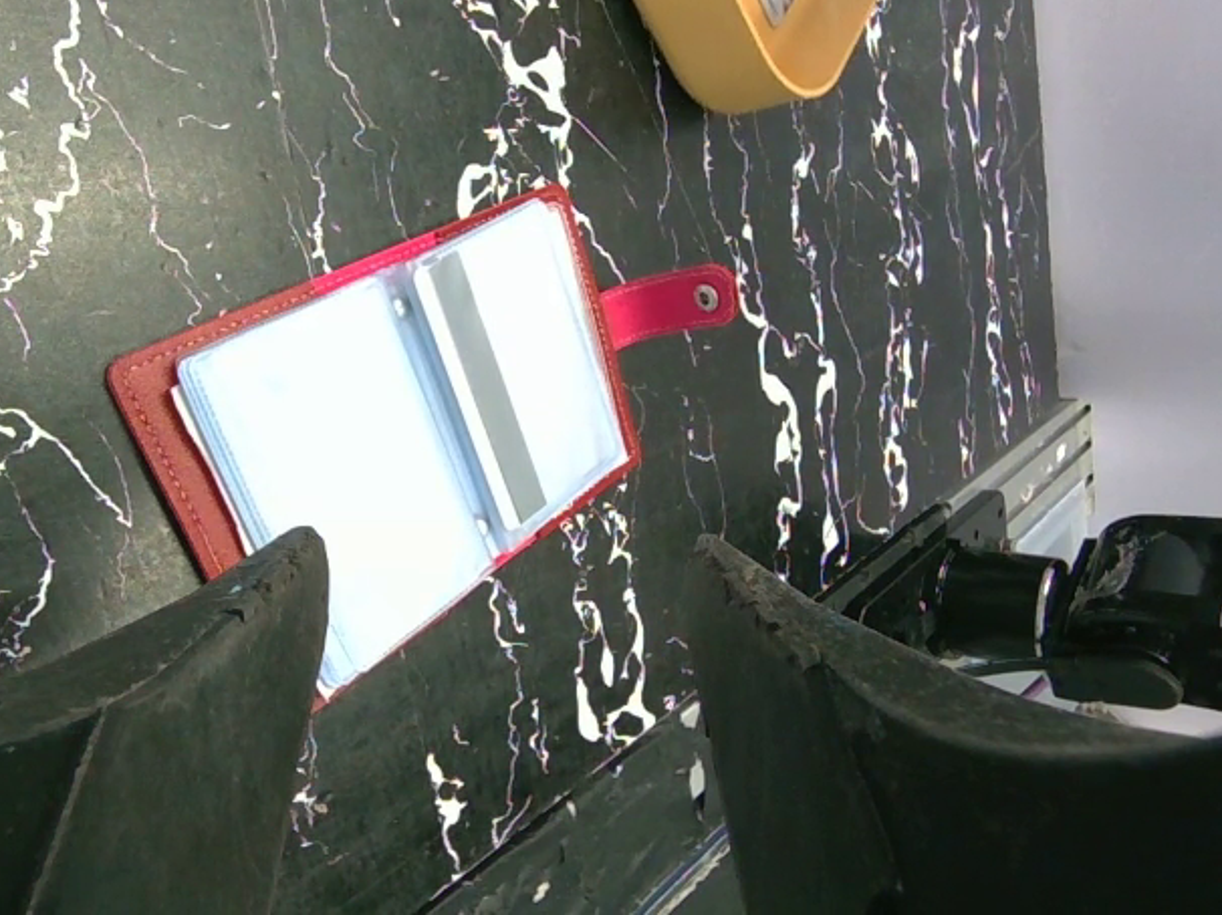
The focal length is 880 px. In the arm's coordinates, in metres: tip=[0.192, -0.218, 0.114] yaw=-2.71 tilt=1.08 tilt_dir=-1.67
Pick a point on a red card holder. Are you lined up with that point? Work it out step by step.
Red card holder: pixel (678, 301)
Where the gripper would land if it went straight down: (257, 507)
Error right in the picture ≈ 0.144 m
Error up in the picture ≈ 0.064 m
Picture right, in the arm's axes = (cos(yaw), sin(yaw)) = (cos(-2.71), sin(-2.71)) = (-0.908, -0.418)
Picture up, in the arm's axes = (-sin(yaw), cos(yaw)) = (0.418, -0.908)
Move = error right * picture right + error up * picture up = 0.144 * (-0.908, -0.418) + 0.064 * (0.418, -0.908) = (-0.104, -0.118) m
New position = tip + move = (0.192, -0.218) + (-0.104, -0.118) = (0.088, -0.336) m
Length of the move = sqrt((-0.104)^2 + (-0.118)^2) = 0.157 m
Lined up (within 0.02 m)? 0.157 >= 0.02, so no
